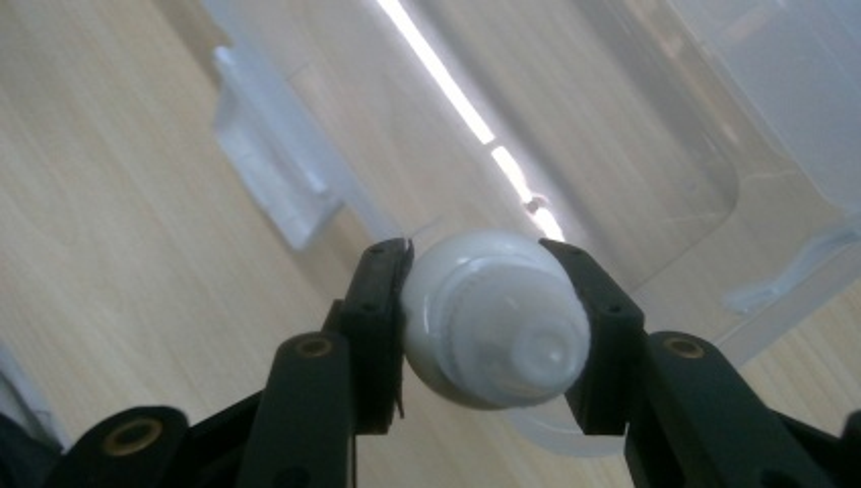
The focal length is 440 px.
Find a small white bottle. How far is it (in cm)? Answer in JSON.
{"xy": [498, 322], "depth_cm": 7.0}
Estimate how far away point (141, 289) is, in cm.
24.6
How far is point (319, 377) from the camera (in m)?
0.064
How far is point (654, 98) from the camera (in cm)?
25.0
